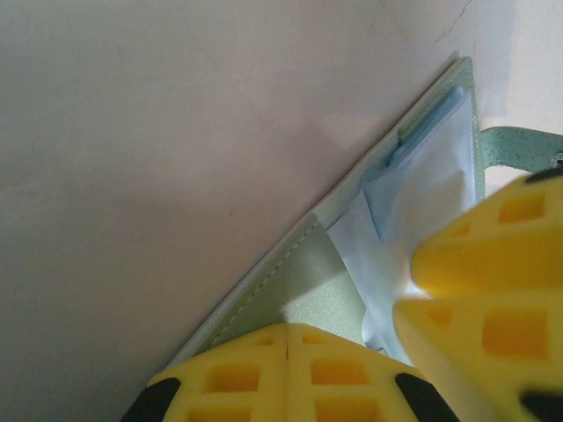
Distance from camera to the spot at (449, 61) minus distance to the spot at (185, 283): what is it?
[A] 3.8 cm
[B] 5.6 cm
[B]
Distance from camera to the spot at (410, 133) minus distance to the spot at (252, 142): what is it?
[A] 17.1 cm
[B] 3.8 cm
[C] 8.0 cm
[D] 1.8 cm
[B]
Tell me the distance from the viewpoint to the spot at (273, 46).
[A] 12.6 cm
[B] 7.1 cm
[B]
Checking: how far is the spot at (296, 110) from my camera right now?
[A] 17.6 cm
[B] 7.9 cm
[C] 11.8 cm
[B]
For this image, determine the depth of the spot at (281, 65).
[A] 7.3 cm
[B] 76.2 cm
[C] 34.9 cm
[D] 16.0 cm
[A]
